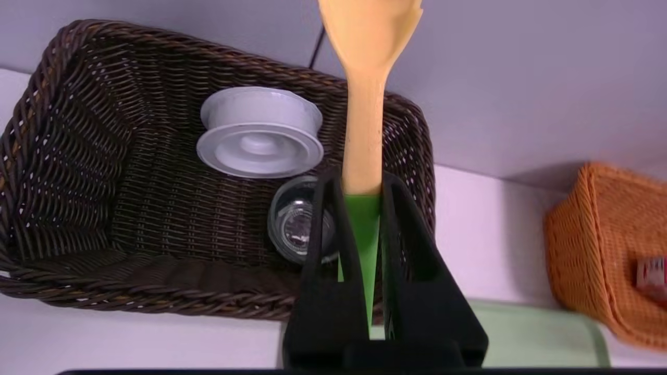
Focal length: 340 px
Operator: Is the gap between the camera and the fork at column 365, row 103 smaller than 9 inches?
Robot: Yes.
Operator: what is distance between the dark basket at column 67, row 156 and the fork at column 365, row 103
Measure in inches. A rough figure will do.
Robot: That's roughly 10 inches.
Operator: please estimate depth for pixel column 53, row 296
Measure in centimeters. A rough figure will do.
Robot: The camera is 19 centimeters from pixel column 53, row 296.
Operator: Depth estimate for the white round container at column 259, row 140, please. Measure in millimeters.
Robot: Depth: 292 millimeters.
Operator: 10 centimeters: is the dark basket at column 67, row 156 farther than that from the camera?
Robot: Yes.
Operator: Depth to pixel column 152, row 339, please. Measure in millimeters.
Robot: The camera is 280 millimeters from pixel column 152, row 339.
